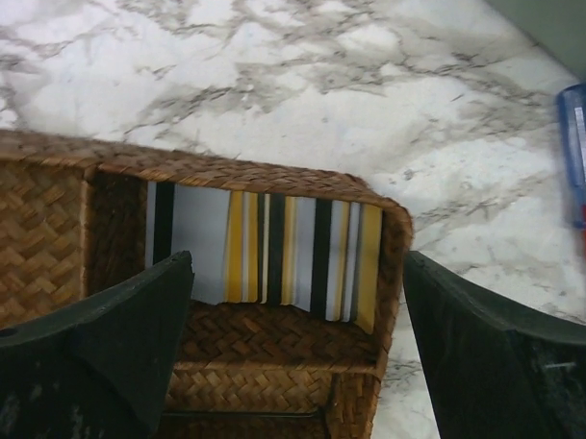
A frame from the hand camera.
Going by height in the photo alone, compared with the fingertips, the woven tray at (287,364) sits lower.
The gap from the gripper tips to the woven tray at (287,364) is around 75 millimetres.
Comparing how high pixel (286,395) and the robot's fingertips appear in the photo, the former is lower.
